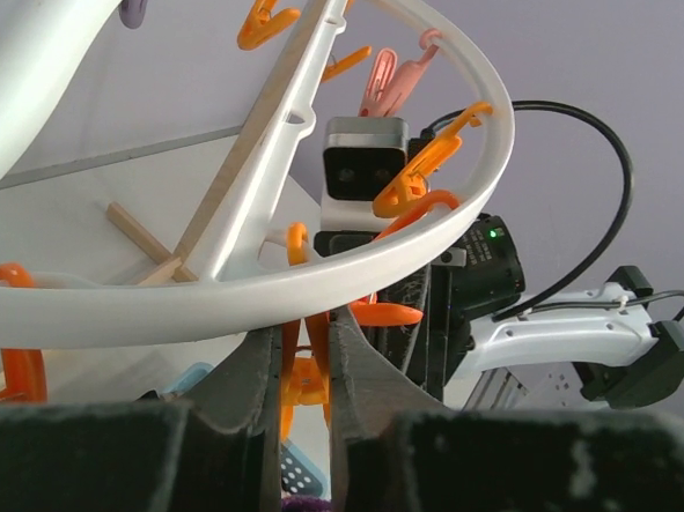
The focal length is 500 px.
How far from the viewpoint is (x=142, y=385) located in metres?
0.606

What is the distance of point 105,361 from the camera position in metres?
0.599

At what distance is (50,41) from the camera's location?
0.134 m

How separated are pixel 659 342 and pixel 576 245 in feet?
1.543

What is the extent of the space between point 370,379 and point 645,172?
2.801ft

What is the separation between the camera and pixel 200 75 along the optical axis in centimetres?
87.5

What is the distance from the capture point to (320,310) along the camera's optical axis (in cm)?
12.3

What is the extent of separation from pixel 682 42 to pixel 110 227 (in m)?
0.862

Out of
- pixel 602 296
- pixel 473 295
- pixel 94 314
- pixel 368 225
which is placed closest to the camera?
pixel 94 314

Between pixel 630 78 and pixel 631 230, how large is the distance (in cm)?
23.8

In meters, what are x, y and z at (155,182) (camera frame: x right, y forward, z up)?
(-0.325, 0.845, 0.129)

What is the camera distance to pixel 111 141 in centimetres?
82.4

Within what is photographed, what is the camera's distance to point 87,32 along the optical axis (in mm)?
144

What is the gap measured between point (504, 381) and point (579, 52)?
60.8cm

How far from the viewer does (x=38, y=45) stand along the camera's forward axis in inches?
5.19

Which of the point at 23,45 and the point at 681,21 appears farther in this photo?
the point at 681,21

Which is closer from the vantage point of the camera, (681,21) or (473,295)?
(473,295)

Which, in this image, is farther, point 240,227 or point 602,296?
point 602,296

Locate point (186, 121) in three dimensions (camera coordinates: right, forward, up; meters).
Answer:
(-0.302, 0.943, 0.260)

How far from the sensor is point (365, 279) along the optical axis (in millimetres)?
127

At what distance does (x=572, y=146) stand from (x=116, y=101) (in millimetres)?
739

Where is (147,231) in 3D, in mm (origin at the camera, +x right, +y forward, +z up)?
(-305, 759, 38)

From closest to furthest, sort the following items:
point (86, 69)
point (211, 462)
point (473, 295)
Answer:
point (211, 462) < point (473, 295) < point (86, 69)
